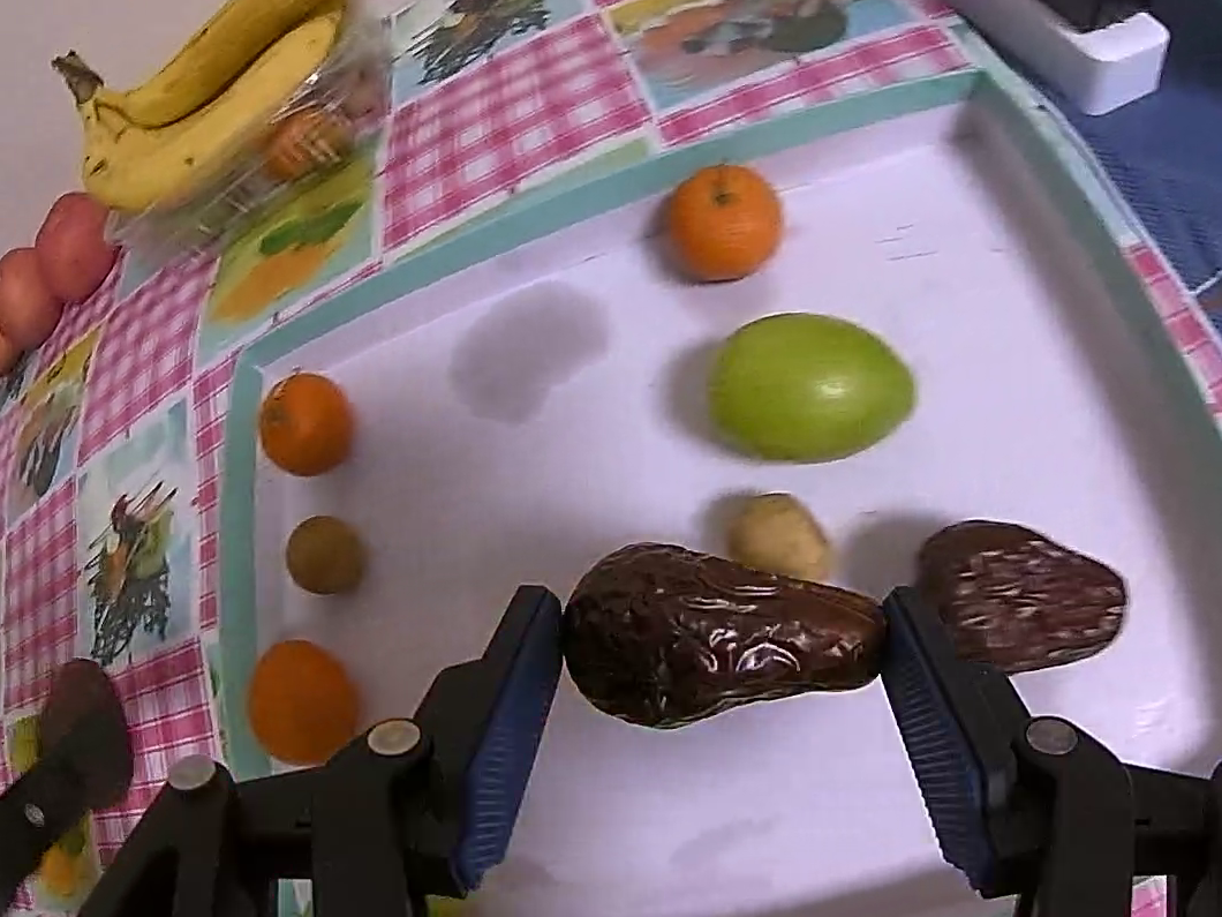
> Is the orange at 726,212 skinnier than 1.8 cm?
Nope
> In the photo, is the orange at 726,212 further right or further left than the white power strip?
left
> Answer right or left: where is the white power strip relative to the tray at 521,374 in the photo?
right
